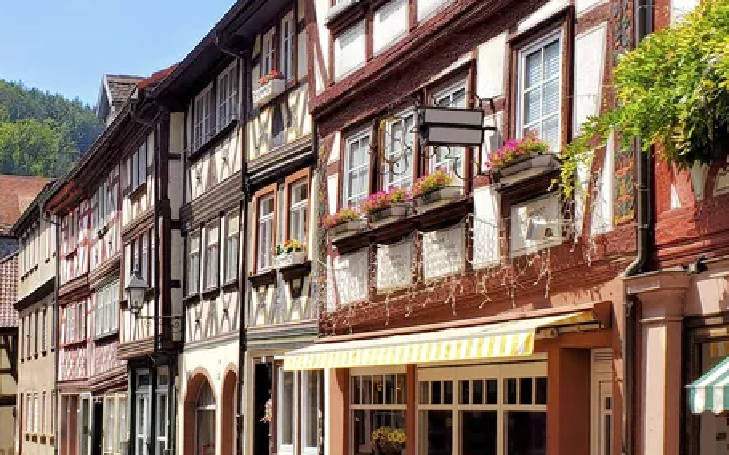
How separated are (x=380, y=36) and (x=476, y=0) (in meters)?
2.89

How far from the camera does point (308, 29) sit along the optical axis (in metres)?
20.0

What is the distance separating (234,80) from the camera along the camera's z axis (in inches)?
959

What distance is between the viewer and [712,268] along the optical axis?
35.7ft

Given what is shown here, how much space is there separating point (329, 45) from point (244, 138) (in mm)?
4391

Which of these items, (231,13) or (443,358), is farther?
(231,13)

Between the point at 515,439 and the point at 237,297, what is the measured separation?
30.7 feet

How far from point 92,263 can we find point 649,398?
27942 millimetres

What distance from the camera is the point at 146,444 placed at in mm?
29835

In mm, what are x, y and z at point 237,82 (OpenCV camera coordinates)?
(-2144, -2454, 24107)

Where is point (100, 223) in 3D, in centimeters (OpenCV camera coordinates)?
(-690, -11, 3695)

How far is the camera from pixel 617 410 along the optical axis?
39.9ft

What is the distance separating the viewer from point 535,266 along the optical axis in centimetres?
1360

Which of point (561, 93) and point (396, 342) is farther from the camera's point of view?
point (396, 342)

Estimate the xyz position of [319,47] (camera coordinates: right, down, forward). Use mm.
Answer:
(-615, -2457, 19493)

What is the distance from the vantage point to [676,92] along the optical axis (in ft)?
33.0

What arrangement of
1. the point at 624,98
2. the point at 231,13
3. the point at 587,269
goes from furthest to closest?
the point at 231,13 > the point at 587,269 > the point at 624,98

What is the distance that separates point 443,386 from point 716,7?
7.38 meters

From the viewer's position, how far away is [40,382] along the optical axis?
4600cm

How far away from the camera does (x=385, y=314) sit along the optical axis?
17.0 m

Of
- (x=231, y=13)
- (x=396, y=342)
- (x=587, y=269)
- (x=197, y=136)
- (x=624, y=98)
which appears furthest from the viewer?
(x=197, y=136)

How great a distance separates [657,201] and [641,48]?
1.79 metres
